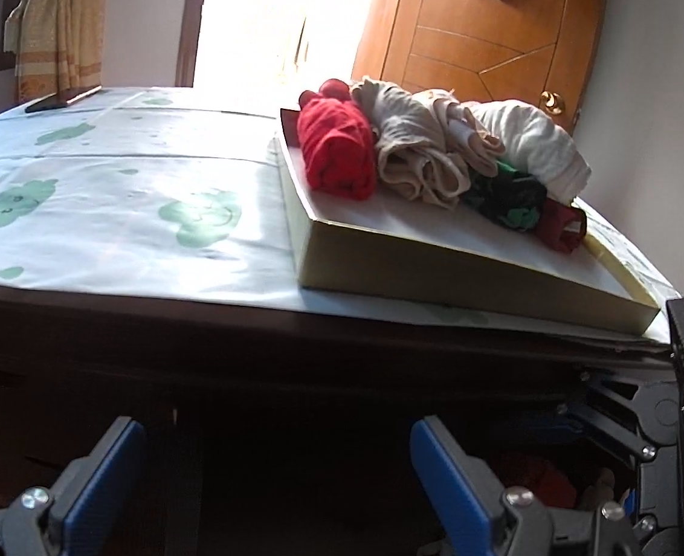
Question: Pixel x=18, y=364 is it farther from camera than pixel x=473, y=43? Answer yes or no.
Answer: no

Question: Estimate, in the real 3D scene, the distance from pixel x=473, y=43 to pixel x=524, y=141. Measure in mm. Tell me briefly.
Answer: Pixel x=473, y=43 and pixel x=524, y=141 are 980 mm apart.

Question: Compute the depth of pixel x=285, y=379 in camera coordinates. Measure in mm. Tell me briefly.
Answer: The distance from the camera to pixel x=285, y=379 is 144 mm.

Question: What's the front-to-back distance from pixel x=451, y=307 to pixel x=532, y=108, relative to the camera, in mm? Tell me briefly.
Answer: Taking pixel x=451, y=307 as the reference, pixel x=532, y=108 is farther away by 125 mm.

